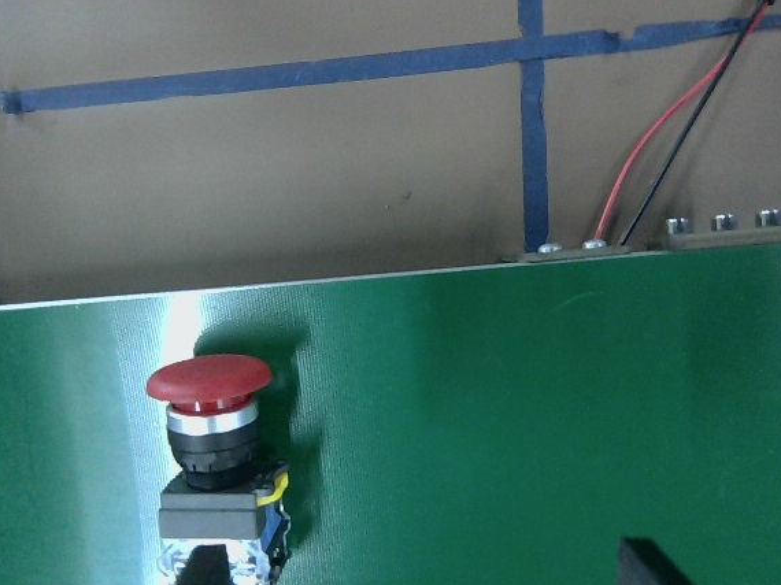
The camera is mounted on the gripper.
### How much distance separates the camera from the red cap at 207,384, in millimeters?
It's roughly 199 millimeters from the lens.

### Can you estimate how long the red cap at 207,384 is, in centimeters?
Roughly 4.0 centimeters.

